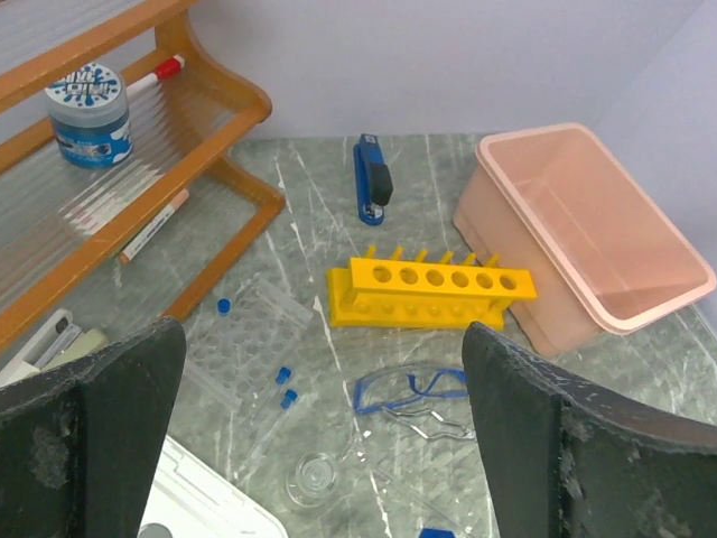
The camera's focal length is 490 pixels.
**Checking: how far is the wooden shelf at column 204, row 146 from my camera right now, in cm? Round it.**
48

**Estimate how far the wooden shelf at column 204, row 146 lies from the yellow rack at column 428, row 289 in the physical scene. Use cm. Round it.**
28

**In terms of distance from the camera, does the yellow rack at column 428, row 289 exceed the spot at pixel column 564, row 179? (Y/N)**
N

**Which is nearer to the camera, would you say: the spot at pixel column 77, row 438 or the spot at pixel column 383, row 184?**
spot at pixel column 77, row 438

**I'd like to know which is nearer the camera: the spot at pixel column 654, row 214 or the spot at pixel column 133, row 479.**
spot at pixel column 133, row 479

